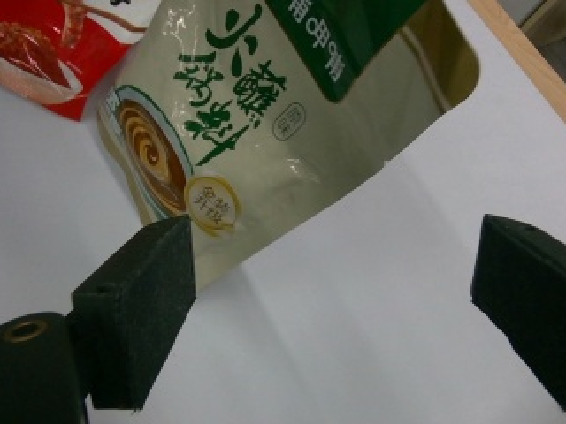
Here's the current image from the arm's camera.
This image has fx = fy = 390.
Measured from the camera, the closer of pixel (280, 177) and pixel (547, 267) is pixel (547, 267).
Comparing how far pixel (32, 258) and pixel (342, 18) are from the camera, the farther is pixel (32, 258).
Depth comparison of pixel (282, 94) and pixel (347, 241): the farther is pixel (347, 241).
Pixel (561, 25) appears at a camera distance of 1.393 meters.
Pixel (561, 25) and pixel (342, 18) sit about 1.771 meters from each other.
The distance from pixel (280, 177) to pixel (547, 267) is 0.098 meters.
